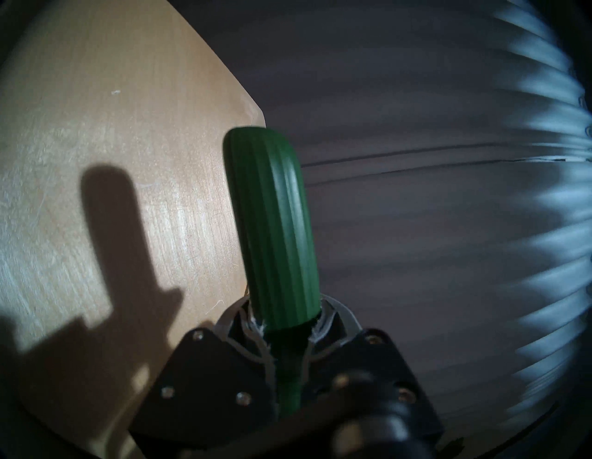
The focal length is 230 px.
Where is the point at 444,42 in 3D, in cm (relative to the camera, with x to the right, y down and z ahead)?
(67.7, -82.2, 79.0)

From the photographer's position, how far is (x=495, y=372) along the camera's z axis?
1016 millimetres

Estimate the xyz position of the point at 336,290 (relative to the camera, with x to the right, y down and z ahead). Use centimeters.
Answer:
(22.0, 30.6, 108.5)

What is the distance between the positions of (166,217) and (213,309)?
0.082m

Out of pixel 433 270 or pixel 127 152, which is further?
pixel 433 270

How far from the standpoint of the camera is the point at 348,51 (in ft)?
2.811

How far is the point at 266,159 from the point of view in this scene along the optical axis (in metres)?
0.078

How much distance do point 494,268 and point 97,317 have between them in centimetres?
141.6

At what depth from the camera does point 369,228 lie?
100.7 cm

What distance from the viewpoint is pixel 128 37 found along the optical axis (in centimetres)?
9.7

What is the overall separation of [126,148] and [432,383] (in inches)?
61.63

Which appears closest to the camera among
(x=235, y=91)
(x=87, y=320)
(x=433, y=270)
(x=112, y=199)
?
(x=87, y=320)

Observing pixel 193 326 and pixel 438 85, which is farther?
pixel 438 85

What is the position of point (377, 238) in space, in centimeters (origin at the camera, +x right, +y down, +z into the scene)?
(39.1, 4.7, 101.1)

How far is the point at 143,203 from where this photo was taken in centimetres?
11.3

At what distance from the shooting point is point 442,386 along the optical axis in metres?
1.057

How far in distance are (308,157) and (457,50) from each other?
0.847m

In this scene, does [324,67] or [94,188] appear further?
[324,67]

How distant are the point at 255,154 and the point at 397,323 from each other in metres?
1.227

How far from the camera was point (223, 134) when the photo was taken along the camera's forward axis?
0.227 metres

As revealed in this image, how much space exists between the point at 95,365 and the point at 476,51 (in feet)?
4.766

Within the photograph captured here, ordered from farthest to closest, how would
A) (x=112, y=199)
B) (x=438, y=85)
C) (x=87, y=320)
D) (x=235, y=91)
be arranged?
(x=438, y=85)
(x=235, y=91)
(x=112, y=199)
(x=87, y=320)

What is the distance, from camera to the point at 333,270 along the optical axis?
1.070 metres
